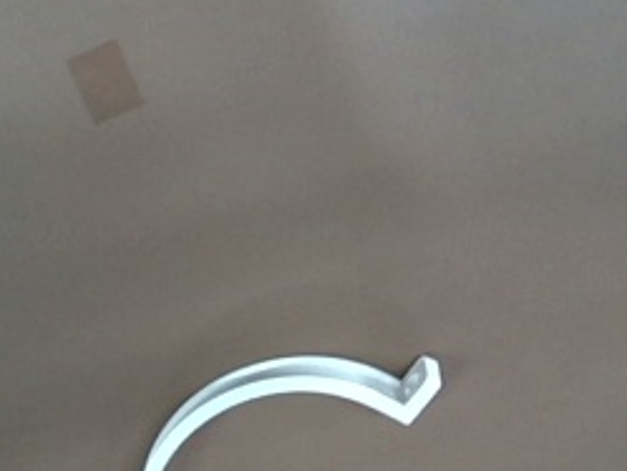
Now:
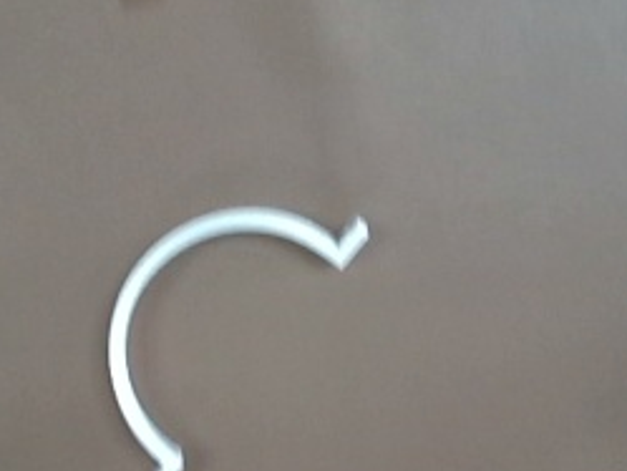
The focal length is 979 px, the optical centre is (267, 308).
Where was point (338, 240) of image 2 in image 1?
[403, 391]
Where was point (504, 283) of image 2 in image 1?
[619, 411]
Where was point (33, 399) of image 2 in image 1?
out of view
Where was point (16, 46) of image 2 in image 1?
out of view
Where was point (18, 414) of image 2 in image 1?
out of view
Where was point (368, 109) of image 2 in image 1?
[433, 217]
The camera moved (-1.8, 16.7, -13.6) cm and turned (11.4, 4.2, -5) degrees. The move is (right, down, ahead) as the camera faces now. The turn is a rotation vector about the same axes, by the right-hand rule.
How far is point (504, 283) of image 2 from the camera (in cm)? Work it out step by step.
Same point in image 1: (619, 411)
Lens distortion: small
With the camera's turn undone = (619, 411) rotated by (-11.4, -4.2, 5) degrees = (534, 638)
Shift in y = 638 - 283 = 355 px
Pixels from centre = 638 - 308 = 330 px
Depth = (focal length * move down - pixels from centre * move ahead) / shift = (979 * 16.7 - 330 * (-13.6)) / 355 = (16349.3 - (-4488)) / 355 = 20837.3 / 355 = 58.7 cm
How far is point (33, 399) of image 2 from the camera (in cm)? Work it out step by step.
Same point in image 1: out of view, so can't triangulate
Estimated depth: about 57.9 cm
